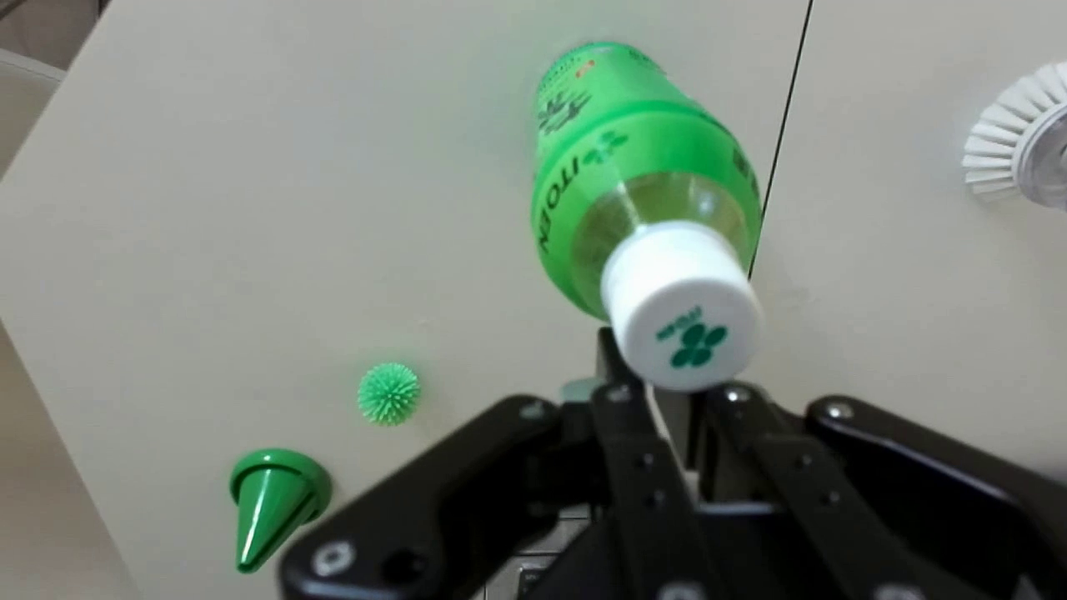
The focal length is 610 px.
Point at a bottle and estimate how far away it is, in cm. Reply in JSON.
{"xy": [646, 192], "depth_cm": 14.3}
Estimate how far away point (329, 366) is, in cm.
38.9
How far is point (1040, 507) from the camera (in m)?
0.093
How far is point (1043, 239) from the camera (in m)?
0.340
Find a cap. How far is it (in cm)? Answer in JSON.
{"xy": [676, 290], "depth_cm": 11.9}
